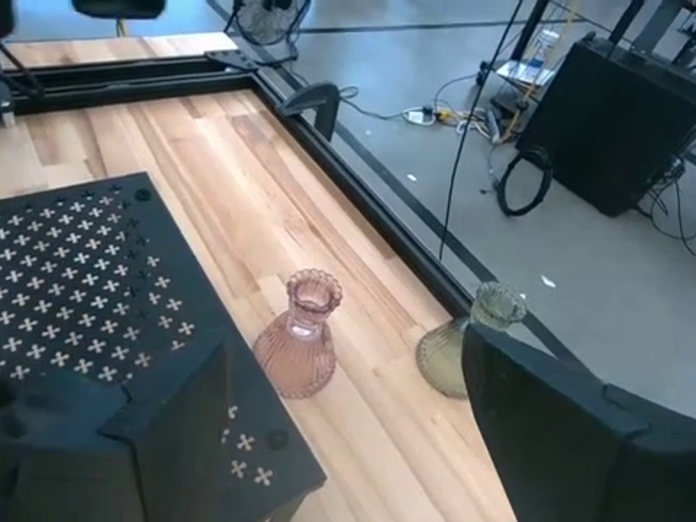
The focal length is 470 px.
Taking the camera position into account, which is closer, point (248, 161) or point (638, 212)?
point (248, 161)

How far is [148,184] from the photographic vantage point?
28.6 cm

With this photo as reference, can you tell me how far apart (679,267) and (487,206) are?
0.848 m

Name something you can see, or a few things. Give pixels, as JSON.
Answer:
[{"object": "olive-green glass holder", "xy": [442, 363]}, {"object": "pinkish glass holder", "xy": [299, 337]}]

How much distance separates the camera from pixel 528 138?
2.390 meters

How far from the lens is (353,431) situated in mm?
354

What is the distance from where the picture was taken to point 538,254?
195.8 centimetres

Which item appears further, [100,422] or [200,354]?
[200,354]

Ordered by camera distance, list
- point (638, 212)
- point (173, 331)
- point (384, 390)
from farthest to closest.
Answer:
point (638, 212) → point (384, 390) → point (173, 331)

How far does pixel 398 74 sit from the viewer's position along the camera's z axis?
285.9cm

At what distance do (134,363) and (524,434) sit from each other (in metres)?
0.176

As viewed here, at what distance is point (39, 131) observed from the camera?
499 millimetres

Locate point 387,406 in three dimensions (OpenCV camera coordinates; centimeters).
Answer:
(3.1, 11.6, 37.6)

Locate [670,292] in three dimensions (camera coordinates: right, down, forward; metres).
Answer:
(1.292, 0.125, 1.990)

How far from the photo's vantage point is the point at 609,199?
88.51 inches

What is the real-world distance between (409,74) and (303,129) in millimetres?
2524

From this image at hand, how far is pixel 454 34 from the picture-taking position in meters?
3.544

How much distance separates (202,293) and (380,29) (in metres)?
3.500
